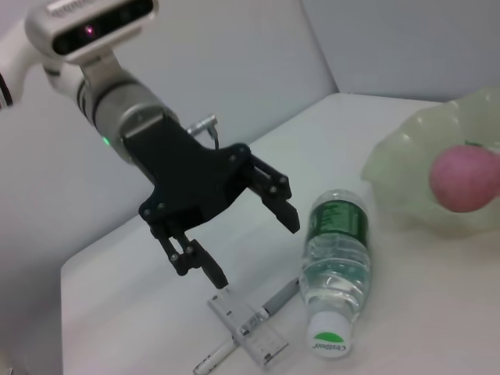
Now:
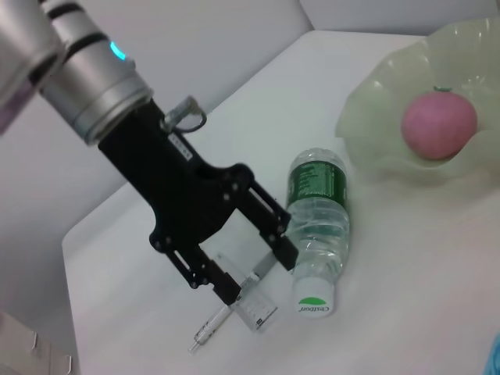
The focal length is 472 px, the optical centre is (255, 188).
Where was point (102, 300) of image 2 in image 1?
[98, 327]
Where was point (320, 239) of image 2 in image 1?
[340, 275]
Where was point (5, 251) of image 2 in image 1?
[4, 271]
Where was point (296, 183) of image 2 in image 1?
[318, 219]
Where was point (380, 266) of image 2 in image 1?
[401, 311]
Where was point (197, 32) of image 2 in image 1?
[228, 80]
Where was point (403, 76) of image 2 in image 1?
[432, 132]
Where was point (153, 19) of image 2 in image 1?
[188, 63]
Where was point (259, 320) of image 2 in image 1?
[268, 355]
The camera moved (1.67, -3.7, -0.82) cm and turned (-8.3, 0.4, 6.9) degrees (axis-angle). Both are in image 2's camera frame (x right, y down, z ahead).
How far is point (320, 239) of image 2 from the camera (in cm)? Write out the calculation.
In image 1: (340, 275)
Lens distortion: small
Corrected for the turn = (340, 275) rotated by (8.3, -0.4, -6.9) degrees = (341, 195)
Disparity in y = 195 - 239 = -44 px
Pixels from centre = 195 - 188 = 7 px
Depth = (focal length · move down - pixels from centre · move ahead) / disparity = (472 · (-3.7) - 7 · (-0.82)) / (-44) = (-1746.4 - (-5.74)) / (-44) = -1740.66 / (-44) = 39.6 cm
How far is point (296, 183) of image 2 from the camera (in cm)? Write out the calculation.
In image 1: (318, 219)
Lens distortion: small
Corrected for the turn = (318, 219) rotated by (8.3, -0.4, -6.9) degrees = (314, 143)
Disparity in y = 143 - 183 = -40 px
Pixels from centre = 143 - 188 = -45 px
Depth = (focal length · move down - pixels from centre · move ahead) / disparity = (472 · (-3.7) - (-45) · (-0.82)) / (-40) = (-1746.4 - 36.9) / (-40) = -1783.3 / (-40) = 44.6 cm
